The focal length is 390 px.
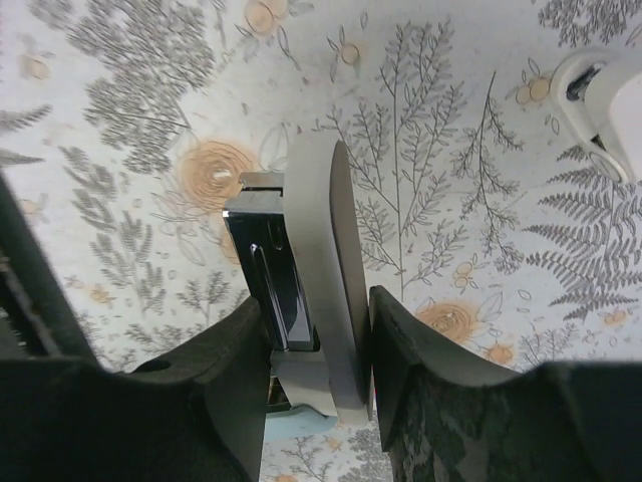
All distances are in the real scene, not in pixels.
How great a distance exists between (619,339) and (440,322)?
136mm

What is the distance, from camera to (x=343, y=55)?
0.177 metres

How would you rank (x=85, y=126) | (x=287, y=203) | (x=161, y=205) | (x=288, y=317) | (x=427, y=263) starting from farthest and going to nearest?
1. (x=427, y=263)
2. (x=161, y=205)
3. (x=85, y=126)
4. (x=288, y=317)
5. (x=287, y=203)

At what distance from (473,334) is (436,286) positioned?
0.054 meters

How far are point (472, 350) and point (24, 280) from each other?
298 millimetres

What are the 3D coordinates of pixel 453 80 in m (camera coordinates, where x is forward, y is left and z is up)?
(0.185, -0.061, 0.078)

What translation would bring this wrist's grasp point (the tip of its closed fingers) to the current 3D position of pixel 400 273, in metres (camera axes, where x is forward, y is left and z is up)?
(0.092, -0.047, 0.001)

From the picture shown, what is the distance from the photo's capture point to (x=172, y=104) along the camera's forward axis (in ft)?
0.605

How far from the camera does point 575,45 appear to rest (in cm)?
17.9

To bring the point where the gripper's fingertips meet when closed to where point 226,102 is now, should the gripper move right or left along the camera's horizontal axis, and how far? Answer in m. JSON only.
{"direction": "left", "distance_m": 0.046}

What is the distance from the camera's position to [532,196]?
218 mm

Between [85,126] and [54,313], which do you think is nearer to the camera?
[85,126]

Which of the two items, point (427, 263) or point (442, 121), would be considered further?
point (427, 263)

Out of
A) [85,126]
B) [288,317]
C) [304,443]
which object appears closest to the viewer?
[288,317]

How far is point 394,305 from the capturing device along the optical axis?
117 mm

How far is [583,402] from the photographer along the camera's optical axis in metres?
0.032

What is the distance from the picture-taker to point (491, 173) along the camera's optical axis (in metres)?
0.210

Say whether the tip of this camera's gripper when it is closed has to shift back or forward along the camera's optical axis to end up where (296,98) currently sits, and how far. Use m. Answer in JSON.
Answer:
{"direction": "forward", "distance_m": 0.036}

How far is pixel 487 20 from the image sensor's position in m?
0.172

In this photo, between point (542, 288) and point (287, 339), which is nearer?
point (287, 339)

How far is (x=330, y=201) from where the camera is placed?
0.257 feet

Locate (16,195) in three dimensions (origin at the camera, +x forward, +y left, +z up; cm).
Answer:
(20.3, 16.1, 2.6)

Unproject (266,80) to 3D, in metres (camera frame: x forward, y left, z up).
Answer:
(0.181, 0.027, 0.076)

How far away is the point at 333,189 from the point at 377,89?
4.91 inches

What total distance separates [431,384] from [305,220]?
0.038 metres

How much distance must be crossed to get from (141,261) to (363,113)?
0.492 feet

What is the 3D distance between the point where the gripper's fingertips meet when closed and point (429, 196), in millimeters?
99
